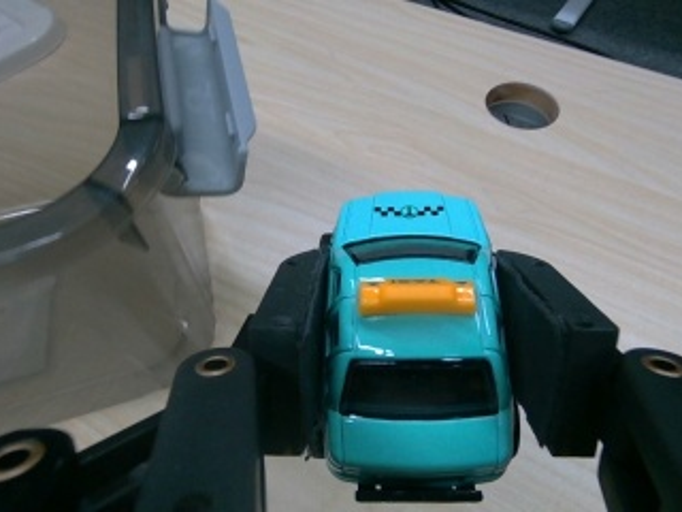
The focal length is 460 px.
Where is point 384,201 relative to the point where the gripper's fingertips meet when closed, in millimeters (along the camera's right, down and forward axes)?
(-5, -19, -1)

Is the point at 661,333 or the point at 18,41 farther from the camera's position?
the point at 18,41

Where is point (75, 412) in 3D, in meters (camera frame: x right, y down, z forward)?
(-0.112, 0.066, 0.202)

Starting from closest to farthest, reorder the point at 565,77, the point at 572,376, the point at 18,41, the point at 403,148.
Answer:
the point at 572,376 < the point at 403,148 < the point at 565,77 < the point at 18,41

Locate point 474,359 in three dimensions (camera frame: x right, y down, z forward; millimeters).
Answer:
(23, 18, 78)

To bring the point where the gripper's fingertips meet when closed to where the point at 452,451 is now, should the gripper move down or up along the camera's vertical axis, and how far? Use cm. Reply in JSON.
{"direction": "down", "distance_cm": 2.6}

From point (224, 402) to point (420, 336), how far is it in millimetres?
35

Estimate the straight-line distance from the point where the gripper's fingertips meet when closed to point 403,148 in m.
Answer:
0.194

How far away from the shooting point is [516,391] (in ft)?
0.274

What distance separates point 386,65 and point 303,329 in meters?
0.308

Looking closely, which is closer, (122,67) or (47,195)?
(122,67)

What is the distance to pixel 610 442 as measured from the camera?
0.220 ft

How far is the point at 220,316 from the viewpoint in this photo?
0.230 metres

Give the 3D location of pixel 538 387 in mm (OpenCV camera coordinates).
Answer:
(33, 22, 75)

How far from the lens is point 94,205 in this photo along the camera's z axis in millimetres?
103

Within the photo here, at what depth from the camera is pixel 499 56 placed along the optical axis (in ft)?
1.118

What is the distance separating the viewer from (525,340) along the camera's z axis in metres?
0.080

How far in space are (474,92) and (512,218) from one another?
112 mm

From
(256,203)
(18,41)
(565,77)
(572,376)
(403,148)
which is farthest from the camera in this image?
(18,41)

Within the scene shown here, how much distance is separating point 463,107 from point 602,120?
92 millimetres

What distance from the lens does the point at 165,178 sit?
0.379 ft

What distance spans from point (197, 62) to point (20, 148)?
20.0 centimetres

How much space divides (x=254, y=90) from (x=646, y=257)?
10.50 inches

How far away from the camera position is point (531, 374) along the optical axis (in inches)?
3.06

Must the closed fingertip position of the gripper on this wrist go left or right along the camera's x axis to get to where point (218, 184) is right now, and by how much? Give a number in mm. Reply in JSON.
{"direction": "left", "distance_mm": 50}

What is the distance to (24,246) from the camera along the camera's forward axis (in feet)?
0.326
